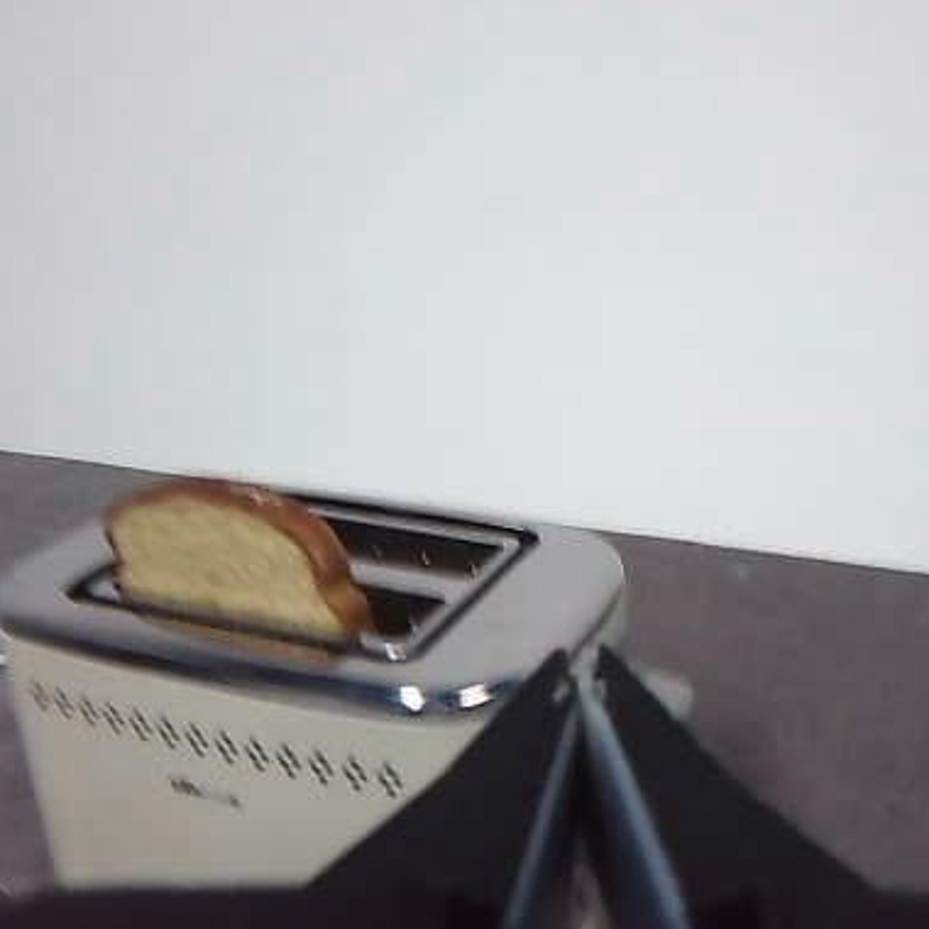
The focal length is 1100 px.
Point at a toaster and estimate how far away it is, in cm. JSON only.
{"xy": [201, 749], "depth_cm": 41.1}
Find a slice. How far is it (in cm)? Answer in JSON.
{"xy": [238, 553], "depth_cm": 41.9}
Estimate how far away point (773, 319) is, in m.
0.808
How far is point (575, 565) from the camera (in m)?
0.461
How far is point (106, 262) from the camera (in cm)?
98.8
